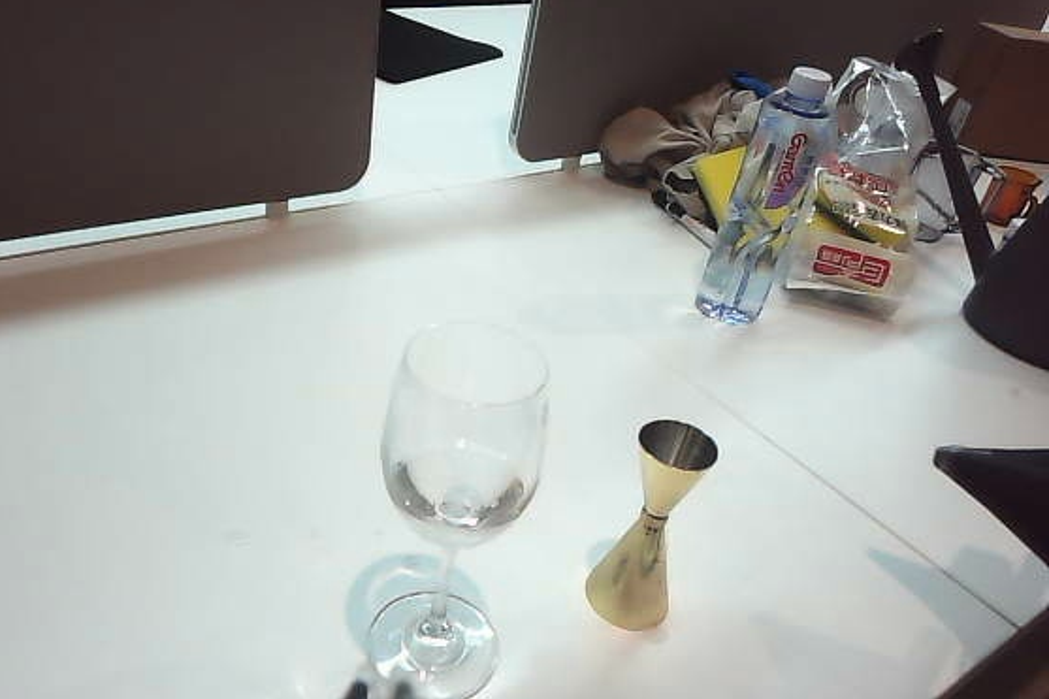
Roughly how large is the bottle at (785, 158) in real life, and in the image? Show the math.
Real span ≈ 24.2 cm
Endpoints: (729, 323), (816, 68)
Span in pixels = √((816 - 729)² + (323 - 68)²) = 269 px
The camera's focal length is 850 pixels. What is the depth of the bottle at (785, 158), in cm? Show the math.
Distance from the camera = focal length × real span / span in pixels = 850 × 24.2 / 269 = 76.5 cm
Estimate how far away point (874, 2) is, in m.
1.179
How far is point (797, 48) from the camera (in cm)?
114.5
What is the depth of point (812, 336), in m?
0.834
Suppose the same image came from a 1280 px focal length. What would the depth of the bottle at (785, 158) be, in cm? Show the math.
Distance from the camera = focal length × real span / span in pixels = 1280 × 24.2 / 269 = 115.2 cm
